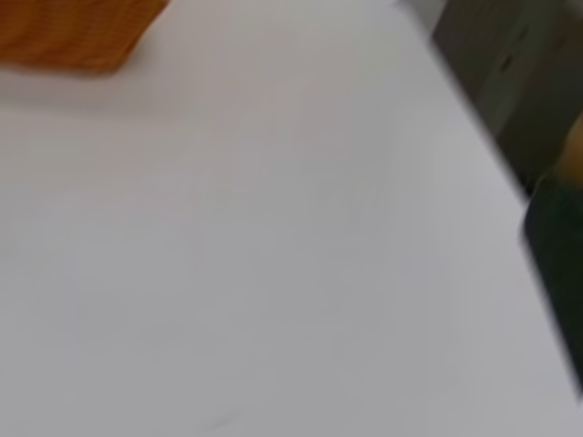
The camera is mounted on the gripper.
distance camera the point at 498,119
Approx. 113.3 cm

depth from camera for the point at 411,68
Approx. 65.0 cm

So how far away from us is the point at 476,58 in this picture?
Approx. 121.5 cm

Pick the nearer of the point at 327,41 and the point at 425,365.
The point at 425,365

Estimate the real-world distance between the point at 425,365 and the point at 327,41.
Approx. 28.8 cm

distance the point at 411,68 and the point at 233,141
Approx. 17.4 cm

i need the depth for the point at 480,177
Approx. 56.9 cm

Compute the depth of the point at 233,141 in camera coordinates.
Approx. 52.5 cm

